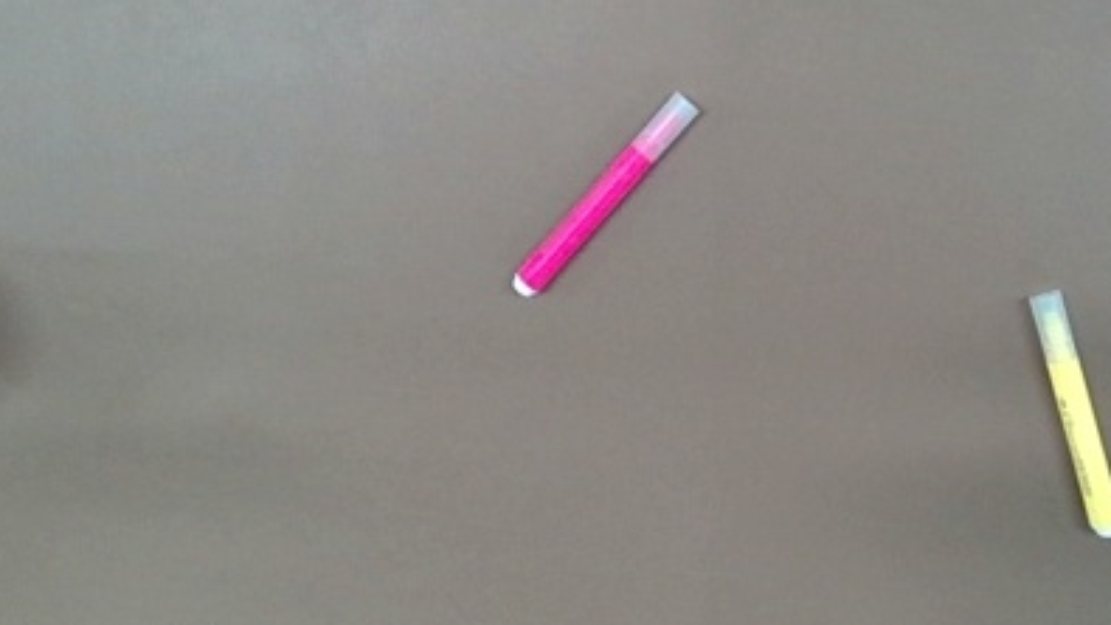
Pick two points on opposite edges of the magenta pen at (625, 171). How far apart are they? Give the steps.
Actual span ≈ 13.3 cm
Edges: (518, 294), (687, 101)
Span in pixels = sqrt((687 - 518)^2 + (294 - 101)^2) = 257 px
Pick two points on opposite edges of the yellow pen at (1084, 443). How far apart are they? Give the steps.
Actual span ≈ 13.3 cm
Edges: (1044, 293), (1110, 537)
Span in pixels = sqrt((1110 - 1044)^2 + (537 - 293)^2) = 253 px
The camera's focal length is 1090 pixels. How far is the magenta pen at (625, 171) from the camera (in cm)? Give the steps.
Distance from the camera = focal length * actual span / span in pixels = 1090 * 13.3 / 257 = 56.4 cm
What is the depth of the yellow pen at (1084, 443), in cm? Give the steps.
Distance from the camera = focal length * actual span / span in pixels = 1090 * 13.3 / 253 = 57.3 cm
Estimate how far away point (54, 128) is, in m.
0.600
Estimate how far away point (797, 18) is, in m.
0.550
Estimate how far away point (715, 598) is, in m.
0.599
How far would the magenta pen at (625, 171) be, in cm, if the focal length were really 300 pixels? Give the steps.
Distance from the camera = focal length * actual span / span in pixels = 300 * 13.3 / 257 = 15.5 cm
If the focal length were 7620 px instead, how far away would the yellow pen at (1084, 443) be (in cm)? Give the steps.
Distance from the camera = focal length * actual span / span in pixels = 7620 * 13.3 / 253 = 400.6 cm
